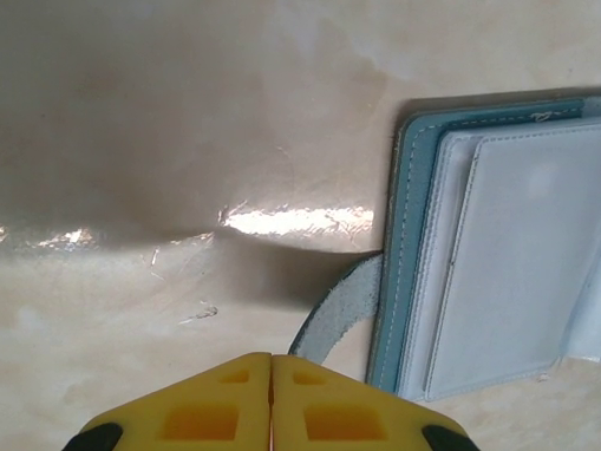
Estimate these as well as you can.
- the spot at pixel (417, 427) or the spot at pixel (26, 139) in front: spot at pixel (417, 427)
- straight-line distance the spot at pixel (417, 427) to the spot at pixel (64, 394) (mm): 99
- the spot at pixel (371, 282) camera distance (mm): 140
- the spot at pixel (152, 171) to the spot at pixel (129, 372) dist (mm): 60
- the spot at pixel (428, 381) distance from the spot at pixel (26, 139) (mm): 138
